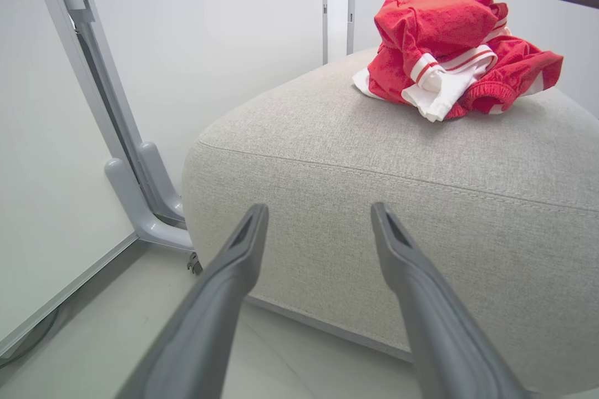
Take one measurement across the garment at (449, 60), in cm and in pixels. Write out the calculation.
Physical size ~ 19.8 cm
Endpoints: (372, 60), (561, 60)
Size in the image = 561 - 372 = 189 px
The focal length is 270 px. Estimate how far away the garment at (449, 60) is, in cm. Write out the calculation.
Distance = focal length * physical size / size in the image = 270 * 19.8 / 189 = 28.3 cm
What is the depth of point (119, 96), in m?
0.507
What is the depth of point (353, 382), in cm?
41.1
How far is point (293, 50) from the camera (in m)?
1.097
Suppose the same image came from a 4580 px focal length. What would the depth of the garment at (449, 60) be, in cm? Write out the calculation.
Distance = focal length * physical size / size in the image = 4580 * 19.8 / 189 = 479.8 cm
